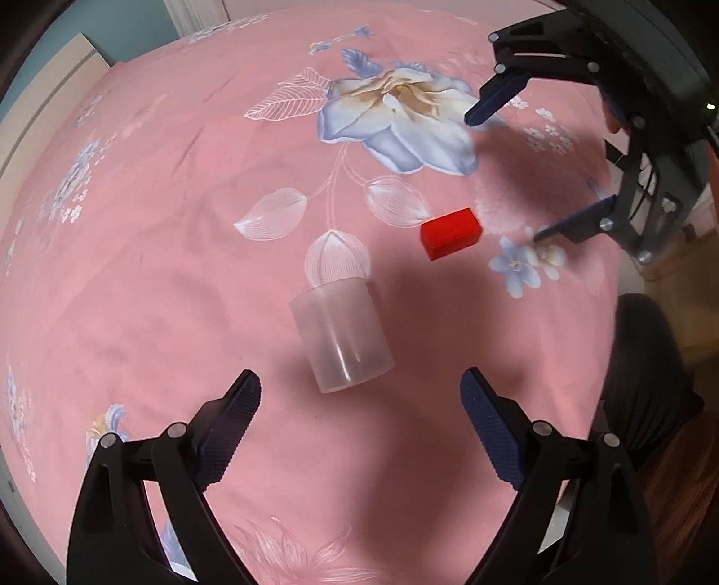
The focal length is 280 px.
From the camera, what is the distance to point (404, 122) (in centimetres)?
22.0

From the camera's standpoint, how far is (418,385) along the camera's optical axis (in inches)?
6.61

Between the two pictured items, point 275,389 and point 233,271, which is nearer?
point 275,389

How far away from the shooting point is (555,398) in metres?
0.16

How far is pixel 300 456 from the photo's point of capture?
0.16 metres

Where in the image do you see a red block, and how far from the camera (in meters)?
(450, 233), 0.172 meters

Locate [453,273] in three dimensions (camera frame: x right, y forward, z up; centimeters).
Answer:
(6.3, 18.2, 1.7)

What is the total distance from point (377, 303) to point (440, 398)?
0.07 meters

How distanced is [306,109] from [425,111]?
12.3 centimetres

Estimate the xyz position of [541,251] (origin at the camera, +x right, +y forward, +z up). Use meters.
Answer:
(0.143, 0.184, 0.038)

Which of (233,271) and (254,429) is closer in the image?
(254,429)

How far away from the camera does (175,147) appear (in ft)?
0.81

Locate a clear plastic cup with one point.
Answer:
[342, 333]

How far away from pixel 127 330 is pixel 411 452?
0.27 m

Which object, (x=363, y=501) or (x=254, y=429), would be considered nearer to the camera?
(x=363, y=501)

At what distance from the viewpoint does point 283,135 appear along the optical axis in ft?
0.74

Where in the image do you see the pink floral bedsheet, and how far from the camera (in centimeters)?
(157, 252), 20.9 centimeters

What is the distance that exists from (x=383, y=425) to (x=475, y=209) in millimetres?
170

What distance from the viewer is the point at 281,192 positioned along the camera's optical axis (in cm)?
21.0

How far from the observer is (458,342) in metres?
0.17
